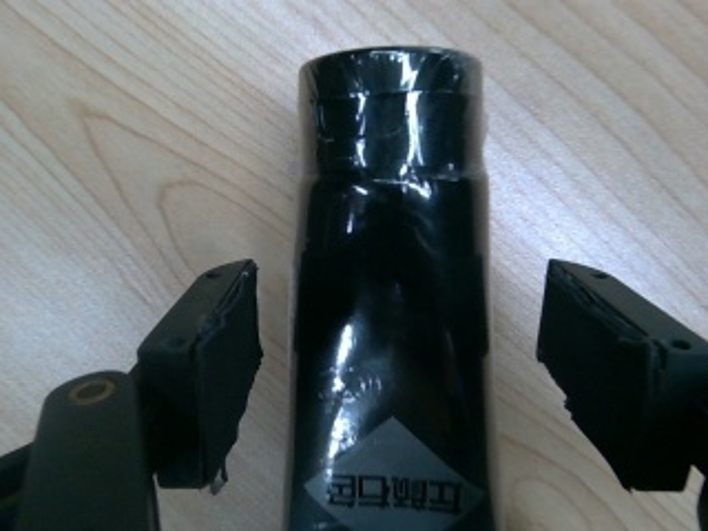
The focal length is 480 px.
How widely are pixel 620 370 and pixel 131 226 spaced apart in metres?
0.114

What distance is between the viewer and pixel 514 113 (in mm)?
122

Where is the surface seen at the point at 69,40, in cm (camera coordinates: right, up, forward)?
(-7.3, 5.8, 12.3)

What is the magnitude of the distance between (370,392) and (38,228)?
10.0 cm

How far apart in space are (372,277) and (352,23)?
73 millimetres

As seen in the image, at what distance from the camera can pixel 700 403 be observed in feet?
0.215

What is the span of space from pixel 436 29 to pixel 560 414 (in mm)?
104

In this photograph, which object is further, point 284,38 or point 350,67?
point 284,38

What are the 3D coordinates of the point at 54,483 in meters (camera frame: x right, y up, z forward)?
(-0.031, -0.023, 0.050)

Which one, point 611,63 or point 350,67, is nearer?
point 350,67

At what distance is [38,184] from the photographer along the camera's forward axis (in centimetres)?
12.5

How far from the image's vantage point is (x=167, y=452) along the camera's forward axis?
70 mm

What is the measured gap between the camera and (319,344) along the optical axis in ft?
0.292

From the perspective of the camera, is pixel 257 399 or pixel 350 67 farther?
pixel 257 399

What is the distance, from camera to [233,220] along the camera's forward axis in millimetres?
124

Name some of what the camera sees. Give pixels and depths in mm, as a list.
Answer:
- black bottle (390, 297): 85 mm

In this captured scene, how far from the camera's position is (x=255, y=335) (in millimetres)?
94

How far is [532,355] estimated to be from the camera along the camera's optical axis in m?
0.124
